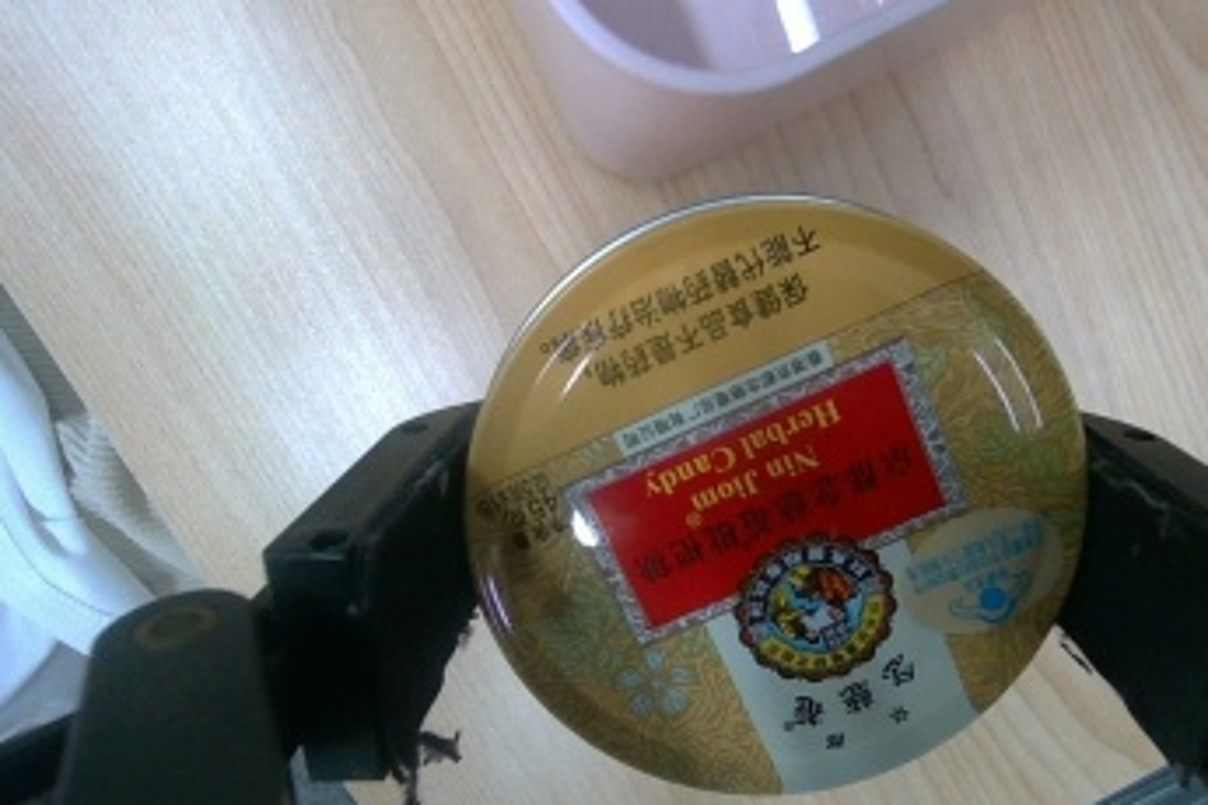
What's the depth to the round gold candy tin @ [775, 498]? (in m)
0.081

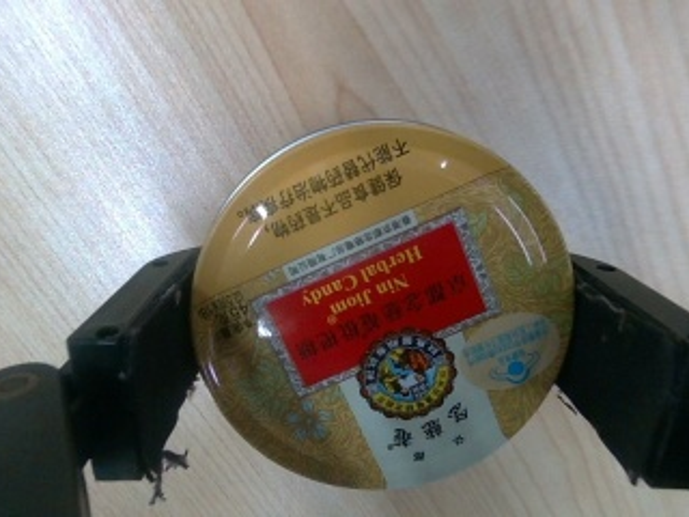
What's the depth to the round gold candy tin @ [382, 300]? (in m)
0.081

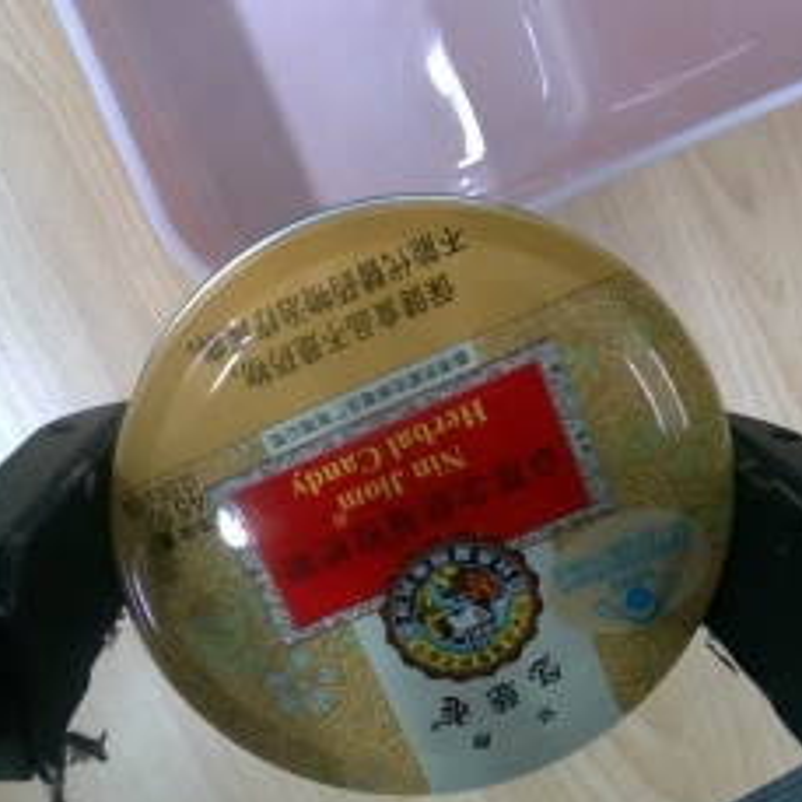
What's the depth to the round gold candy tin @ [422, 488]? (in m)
0.081

